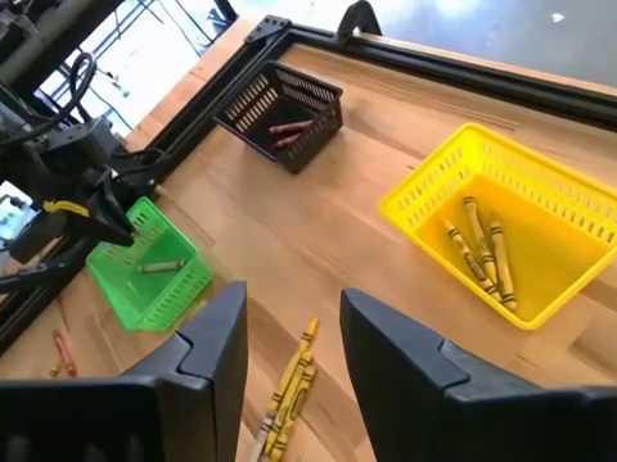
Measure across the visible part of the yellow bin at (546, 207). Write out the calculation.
Real size: about 15.4 cm
Edge pixels: (439, 147), (595, 278)
Apparent size = sqrt((595 - 439)^2 + (278 - 147)^2) = 204 px
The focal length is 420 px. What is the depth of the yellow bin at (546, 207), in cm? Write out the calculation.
Depth = focal length * real size / apparent size = 420 * 15.4 / 204 = 31.7 cm
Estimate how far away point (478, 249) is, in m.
0.355
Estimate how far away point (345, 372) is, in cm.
36.4
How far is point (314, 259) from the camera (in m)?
0.437
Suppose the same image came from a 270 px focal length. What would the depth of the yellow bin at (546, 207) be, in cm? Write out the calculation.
Depth = focal length * real size / apparent size = 270 * 15.4 / 204 = 20.4 cm
